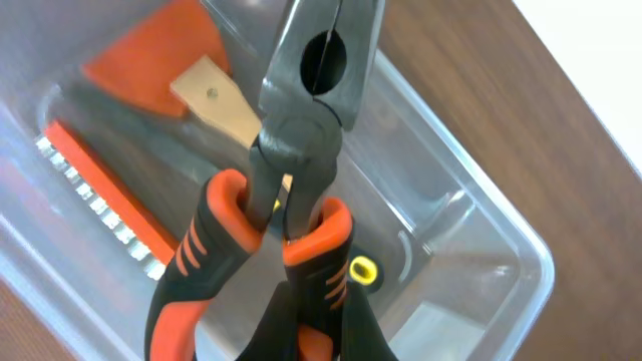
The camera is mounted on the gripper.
Which lies at a shorter distance from the camera: pixel (21, 323) or pixel (544, 147)? Answer: Pixel (21, 323)
What's the as-the-crow-flies distance from pixel (105, 203) to pixel (627, 25)? Answer: 447 mm
Please report how much more distance separates the camera from pixel (546, 91) than from pixel (627, 25). Answer: 51 mm
Pixel (21, 323) from pixel (635, 248), distance? Answer: 517 mm
Find the distance between pixel (37, 214) and the camera. Answer: 213 mm
What distance separates pixel (635, 248) from the camera? Answer: 323 mm
How far away does pixel (105, 203) sit from the point where this was shot? Answer: 223 mm
